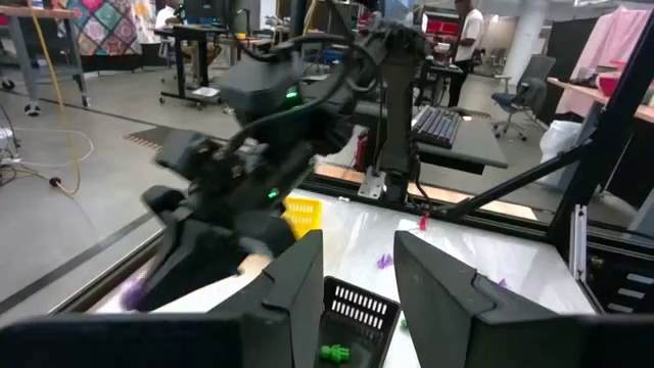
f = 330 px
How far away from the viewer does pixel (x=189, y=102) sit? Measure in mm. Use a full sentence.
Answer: Pixel (x=189, y=102) appears at a camera distance of 4251 mm.
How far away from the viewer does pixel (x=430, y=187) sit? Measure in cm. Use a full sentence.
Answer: The camera is separated from pixel (x=430, y=187) by 87.0 cm.
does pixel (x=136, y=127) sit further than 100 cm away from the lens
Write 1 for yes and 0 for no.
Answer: 1
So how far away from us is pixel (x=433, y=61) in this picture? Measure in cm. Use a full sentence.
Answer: Pixel (x=433, y=61) lies at roughly 350.1 cm from the camera.
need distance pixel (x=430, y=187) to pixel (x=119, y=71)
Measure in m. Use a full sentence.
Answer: Taking depth into account, pixel (x=430, y=187) and pixel (x=119, y=71) are 5.886 m apart.
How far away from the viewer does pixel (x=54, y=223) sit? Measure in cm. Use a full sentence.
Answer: The camera sees pixel (x=54, y=223) at a depth of 189.3 cm.
